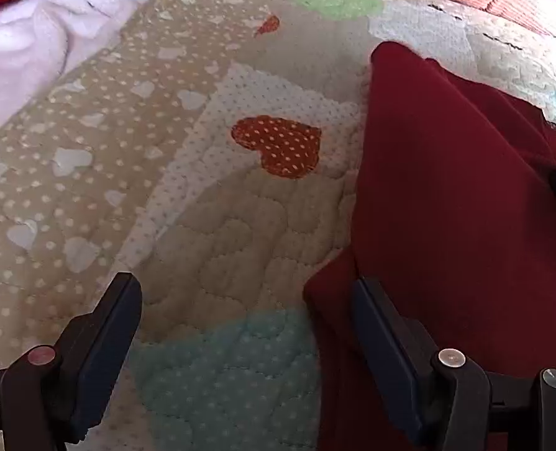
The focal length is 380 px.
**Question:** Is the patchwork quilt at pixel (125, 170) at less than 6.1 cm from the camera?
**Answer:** nope

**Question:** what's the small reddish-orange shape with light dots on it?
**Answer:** a heart on the bedding

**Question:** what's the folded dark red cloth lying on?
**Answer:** It's lying on a patterned quilt.

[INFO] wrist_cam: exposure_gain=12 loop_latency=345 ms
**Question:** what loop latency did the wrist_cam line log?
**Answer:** The logged loop latency was 345 ms.

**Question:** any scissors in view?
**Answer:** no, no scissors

